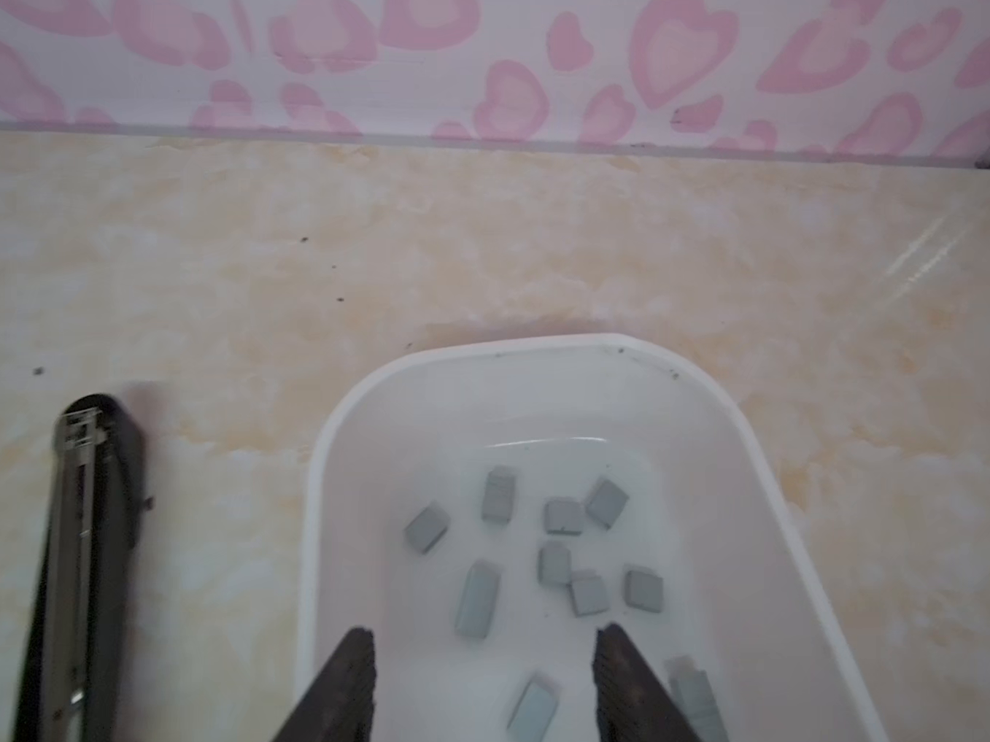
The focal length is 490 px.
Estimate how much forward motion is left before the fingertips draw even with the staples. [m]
0.093
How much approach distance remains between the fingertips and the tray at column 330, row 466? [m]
0.081
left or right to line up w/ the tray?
left
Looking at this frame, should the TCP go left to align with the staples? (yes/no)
No.
